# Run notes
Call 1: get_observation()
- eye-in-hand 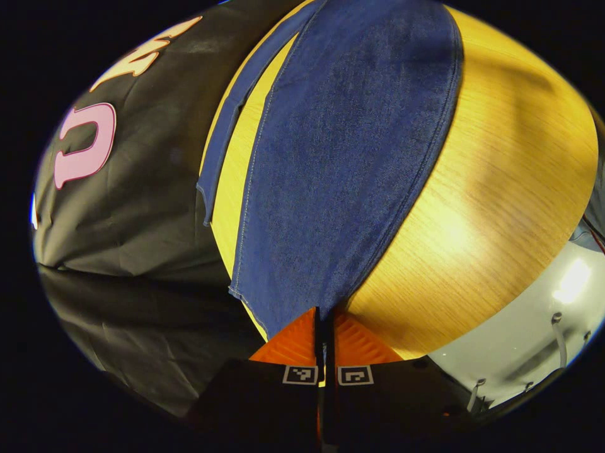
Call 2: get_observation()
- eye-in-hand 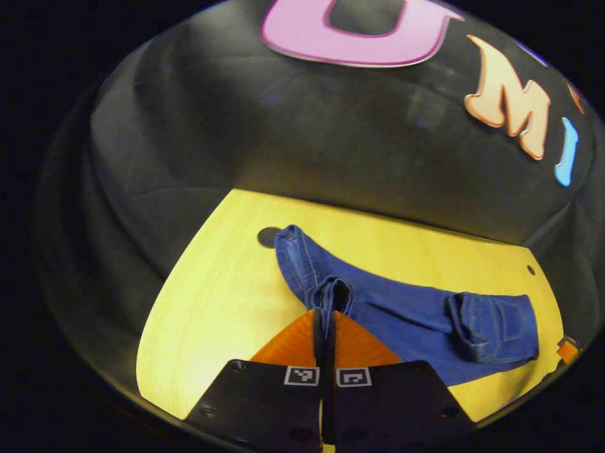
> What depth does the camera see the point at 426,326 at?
~22.5 cm
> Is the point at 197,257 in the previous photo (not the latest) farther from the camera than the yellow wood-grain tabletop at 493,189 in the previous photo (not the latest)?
yep
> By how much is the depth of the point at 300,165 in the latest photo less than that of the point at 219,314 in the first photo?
30.1 cm
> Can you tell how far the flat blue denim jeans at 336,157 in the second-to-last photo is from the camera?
~12.9 cm
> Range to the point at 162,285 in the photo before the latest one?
~68.7 cm
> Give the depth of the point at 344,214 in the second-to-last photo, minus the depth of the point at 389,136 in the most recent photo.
-16.8 cm
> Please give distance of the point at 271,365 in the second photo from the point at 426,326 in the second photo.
~27.5 cm
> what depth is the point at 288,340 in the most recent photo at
~9.4 cm
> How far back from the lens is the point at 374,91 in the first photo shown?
~9.6 cm
